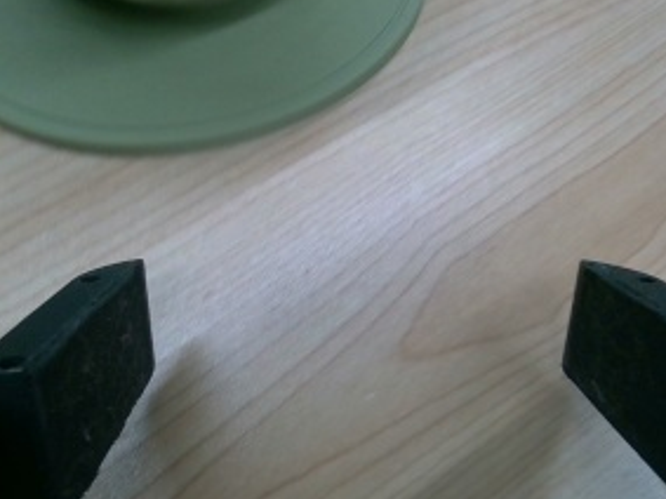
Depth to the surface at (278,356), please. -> 0.105 m.
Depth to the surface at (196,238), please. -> 0.117 m.
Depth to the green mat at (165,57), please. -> 0.139 m.
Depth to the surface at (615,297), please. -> 0.079 m.
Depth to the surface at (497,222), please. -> 0.122 m.
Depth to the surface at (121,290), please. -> 0.078 m.
